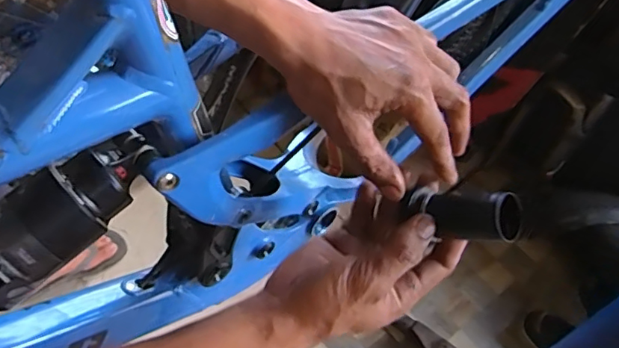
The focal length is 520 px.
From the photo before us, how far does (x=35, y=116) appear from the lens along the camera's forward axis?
26.2cm

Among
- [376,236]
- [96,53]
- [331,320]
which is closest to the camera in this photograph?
[96,53]

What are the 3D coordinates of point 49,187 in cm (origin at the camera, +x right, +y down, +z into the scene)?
(-15.4, 0.8, 31.1)

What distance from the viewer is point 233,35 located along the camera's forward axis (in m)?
0.334

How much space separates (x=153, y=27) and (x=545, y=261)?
1217mm

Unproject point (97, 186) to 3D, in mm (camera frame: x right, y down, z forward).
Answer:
(-130, 8, 322)

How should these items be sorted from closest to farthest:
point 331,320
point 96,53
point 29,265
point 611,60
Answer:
point 96,53 < point 29,265 < point 331,320 < point 611,60

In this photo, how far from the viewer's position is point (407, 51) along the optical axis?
1.128 ft

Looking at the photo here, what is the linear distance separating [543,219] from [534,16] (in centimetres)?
76.4

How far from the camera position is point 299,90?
13.38 inches

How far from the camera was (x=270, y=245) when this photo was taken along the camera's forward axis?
1.689 ft

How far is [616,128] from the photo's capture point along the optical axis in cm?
105.5

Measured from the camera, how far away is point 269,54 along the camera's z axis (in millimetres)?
334

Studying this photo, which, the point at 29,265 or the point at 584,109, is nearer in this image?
the point at 29,265

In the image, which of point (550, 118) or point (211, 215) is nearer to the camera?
point (211, 215)

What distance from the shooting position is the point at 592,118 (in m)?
1.079

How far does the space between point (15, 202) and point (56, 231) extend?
0.028 meters

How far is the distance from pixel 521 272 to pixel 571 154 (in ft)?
1.027

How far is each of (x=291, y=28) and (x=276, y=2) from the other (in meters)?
0.018

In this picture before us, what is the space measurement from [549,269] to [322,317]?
107.8 cm

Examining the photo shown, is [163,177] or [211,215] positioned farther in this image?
[211,215]

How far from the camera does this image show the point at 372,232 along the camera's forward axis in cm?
40.6

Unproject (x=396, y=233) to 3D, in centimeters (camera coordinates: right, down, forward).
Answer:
(5.8, 4.0, 35.2)
